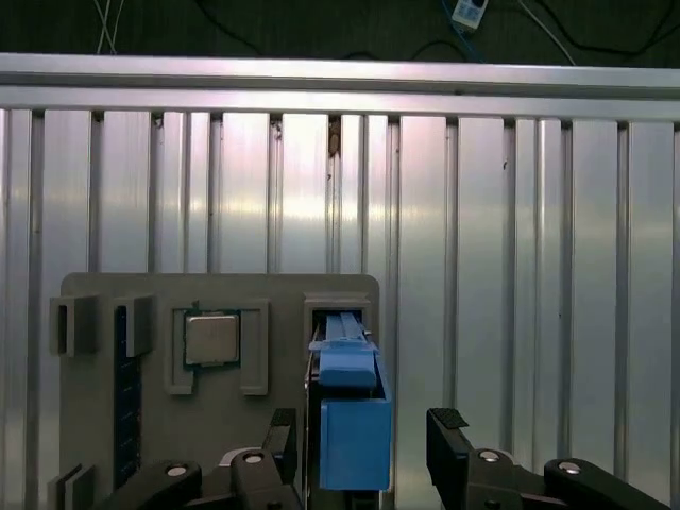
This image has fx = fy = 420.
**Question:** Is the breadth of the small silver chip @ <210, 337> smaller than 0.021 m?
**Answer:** no

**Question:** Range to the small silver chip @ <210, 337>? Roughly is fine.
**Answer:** It's about 26 cm away.

